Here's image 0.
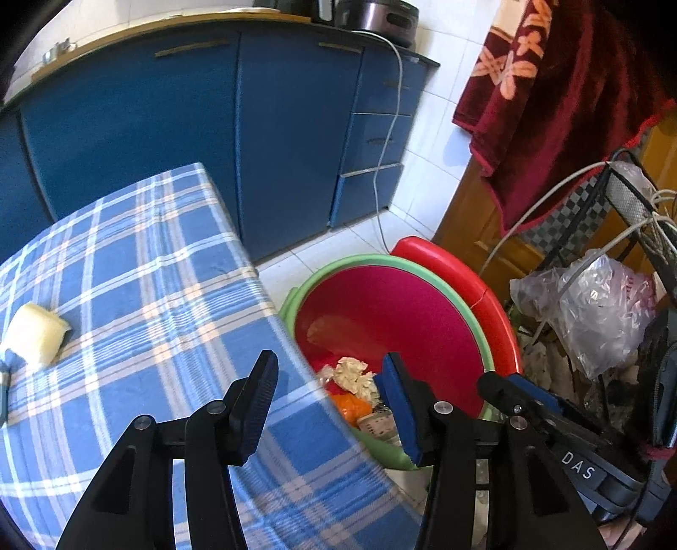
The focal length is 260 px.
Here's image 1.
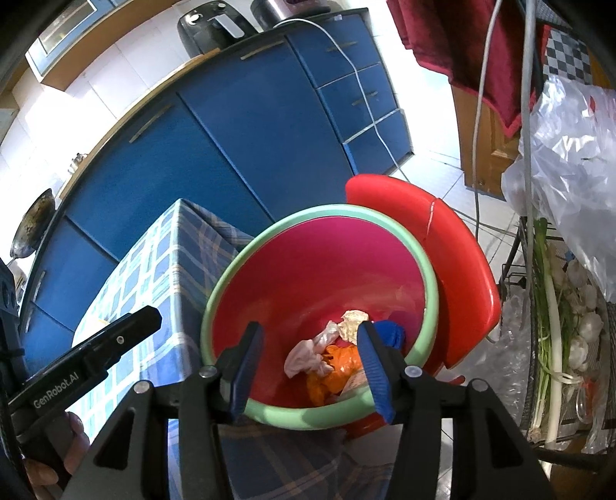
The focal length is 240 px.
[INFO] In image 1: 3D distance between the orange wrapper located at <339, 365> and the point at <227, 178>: 23.3 inches
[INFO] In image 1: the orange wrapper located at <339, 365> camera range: 14.5 inches
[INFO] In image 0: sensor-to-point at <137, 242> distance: 7.8 inches
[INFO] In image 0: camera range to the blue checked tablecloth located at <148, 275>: 7.1 inches
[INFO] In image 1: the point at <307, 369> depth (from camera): 14.7 inches
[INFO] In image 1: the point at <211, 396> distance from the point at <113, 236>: 28.0 inches
